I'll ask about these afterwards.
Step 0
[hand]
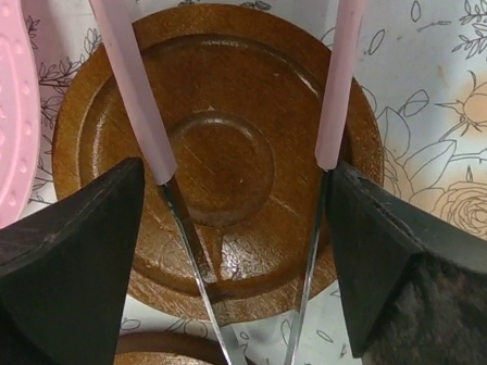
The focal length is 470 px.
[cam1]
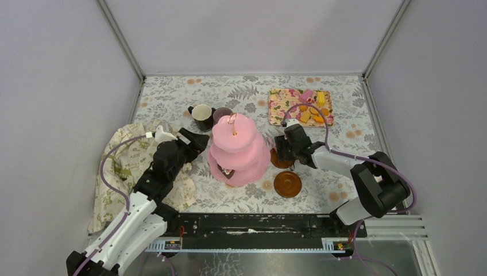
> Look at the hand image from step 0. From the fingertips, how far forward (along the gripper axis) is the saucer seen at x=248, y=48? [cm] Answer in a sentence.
That'd be 2.8 cm.
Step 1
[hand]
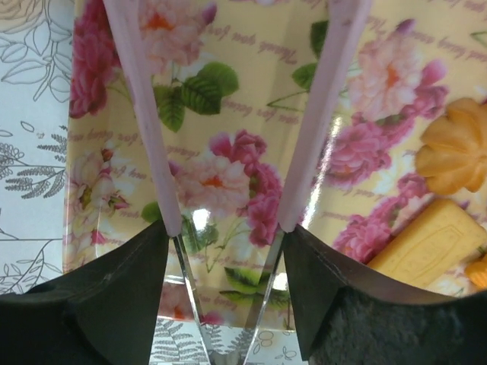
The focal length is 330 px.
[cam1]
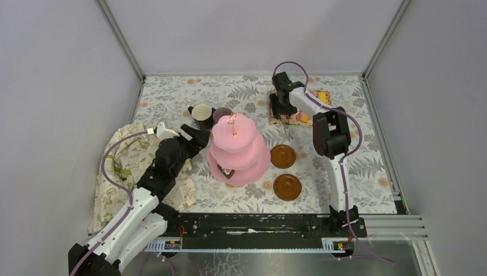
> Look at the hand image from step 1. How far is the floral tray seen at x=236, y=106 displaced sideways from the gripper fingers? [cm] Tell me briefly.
Looks like 0.5 cm right.
